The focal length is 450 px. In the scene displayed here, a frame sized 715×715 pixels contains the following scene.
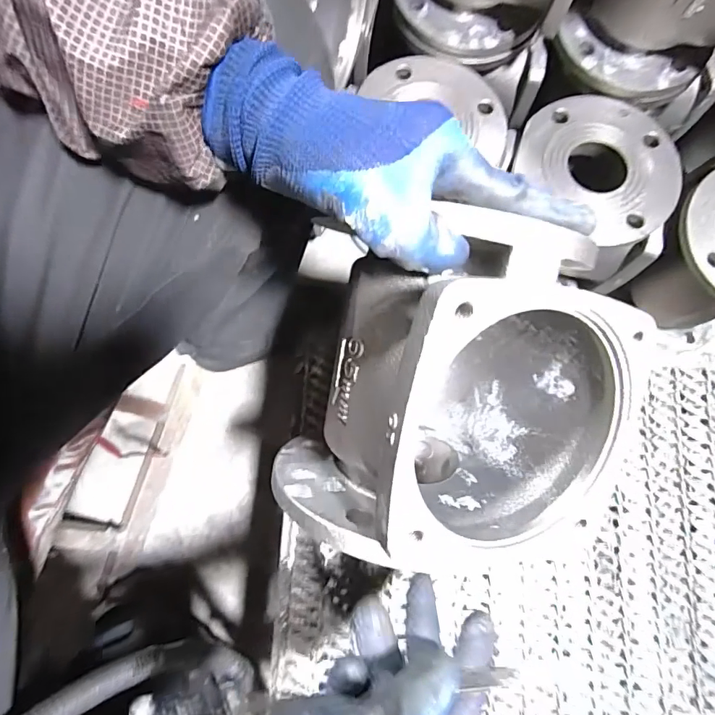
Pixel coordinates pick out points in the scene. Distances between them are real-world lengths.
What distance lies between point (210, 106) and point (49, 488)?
14.01 inches

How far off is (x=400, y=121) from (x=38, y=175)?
8.38 inches

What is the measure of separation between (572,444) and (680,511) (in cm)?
22.8

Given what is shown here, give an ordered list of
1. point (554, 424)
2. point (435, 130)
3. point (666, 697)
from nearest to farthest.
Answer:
1. point (435, 130)
2. point (554, 424)
3. point (666, 697)

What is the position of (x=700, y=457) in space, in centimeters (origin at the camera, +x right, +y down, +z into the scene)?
(32.5, 9.5, 42.6)

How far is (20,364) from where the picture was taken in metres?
0.300

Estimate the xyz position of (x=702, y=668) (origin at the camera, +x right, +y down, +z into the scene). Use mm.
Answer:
(300, 270, 391)

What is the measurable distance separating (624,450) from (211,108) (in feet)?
1.442

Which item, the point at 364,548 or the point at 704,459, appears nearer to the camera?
the point at 364,548

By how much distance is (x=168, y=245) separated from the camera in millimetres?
293

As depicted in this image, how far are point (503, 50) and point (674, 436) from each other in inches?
17.96

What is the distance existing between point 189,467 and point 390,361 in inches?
19.50

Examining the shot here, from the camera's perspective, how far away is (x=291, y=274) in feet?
1.522

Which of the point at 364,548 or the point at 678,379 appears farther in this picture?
the point at 678,379

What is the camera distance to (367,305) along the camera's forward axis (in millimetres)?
276

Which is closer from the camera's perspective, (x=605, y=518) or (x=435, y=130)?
(x=435, y=130)

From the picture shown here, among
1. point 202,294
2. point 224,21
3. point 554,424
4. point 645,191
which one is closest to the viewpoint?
point 224,21

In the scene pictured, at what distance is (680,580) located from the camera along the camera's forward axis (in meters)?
0.405

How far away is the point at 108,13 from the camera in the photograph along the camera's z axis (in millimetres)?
190

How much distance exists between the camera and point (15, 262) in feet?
0.866

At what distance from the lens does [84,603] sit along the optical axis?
0.595m

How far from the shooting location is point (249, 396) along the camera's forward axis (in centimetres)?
64.0

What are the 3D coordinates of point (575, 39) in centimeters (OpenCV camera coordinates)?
(24.2, -35.3, 49.9)
